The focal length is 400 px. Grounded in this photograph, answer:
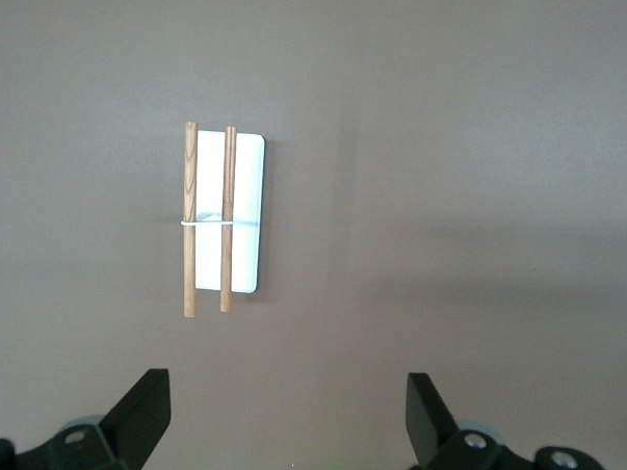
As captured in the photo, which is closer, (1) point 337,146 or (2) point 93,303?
(1) point 337,146

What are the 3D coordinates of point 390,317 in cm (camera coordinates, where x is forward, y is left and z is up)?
(63.0, -12.1, -13.0)

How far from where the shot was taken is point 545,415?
63.9 cm

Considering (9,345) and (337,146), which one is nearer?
(337,146)

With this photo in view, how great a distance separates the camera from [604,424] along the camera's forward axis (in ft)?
2.09

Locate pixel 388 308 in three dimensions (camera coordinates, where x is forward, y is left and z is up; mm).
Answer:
(628, -117, -115)

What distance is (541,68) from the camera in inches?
22.34

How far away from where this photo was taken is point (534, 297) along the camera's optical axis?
2.015 ft

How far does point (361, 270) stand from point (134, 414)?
20.37 inches

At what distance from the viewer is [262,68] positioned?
58.6 cm

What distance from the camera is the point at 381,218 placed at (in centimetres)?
60.9

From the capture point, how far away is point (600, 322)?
0.61 m

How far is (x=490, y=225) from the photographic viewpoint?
1.975 feet

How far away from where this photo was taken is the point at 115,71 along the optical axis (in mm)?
596

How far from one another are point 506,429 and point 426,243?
33.9 centimetres

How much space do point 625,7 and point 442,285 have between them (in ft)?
1.48

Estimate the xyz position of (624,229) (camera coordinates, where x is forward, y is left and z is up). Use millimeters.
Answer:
(593, -462, 9)

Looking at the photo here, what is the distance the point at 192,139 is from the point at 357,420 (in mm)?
504

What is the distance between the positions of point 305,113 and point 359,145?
0.299ft

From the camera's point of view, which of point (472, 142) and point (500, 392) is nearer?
point (472, 142)

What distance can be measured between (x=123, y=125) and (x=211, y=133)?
0.14m
